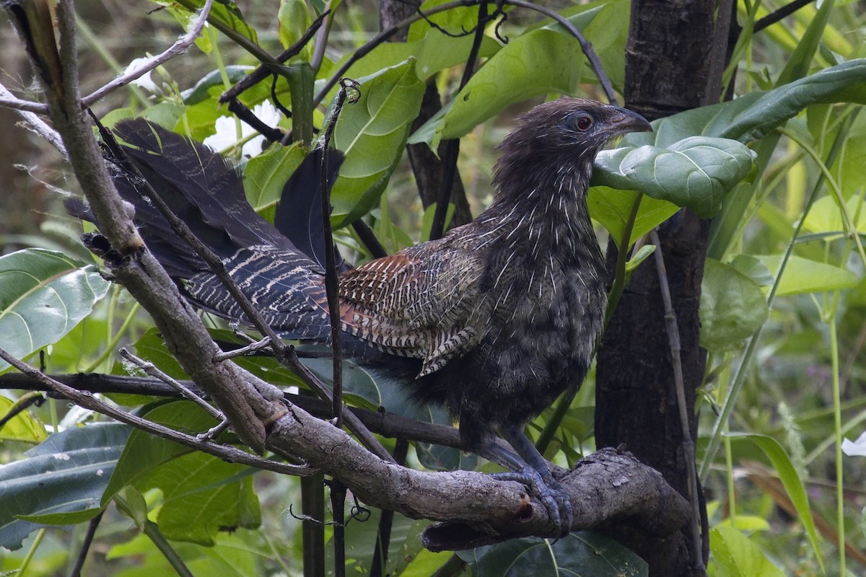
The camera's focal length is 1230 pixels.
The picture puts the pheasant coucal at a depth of 0.812 m.
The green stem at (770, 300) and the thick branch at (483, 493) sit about 0.287 m from each other.
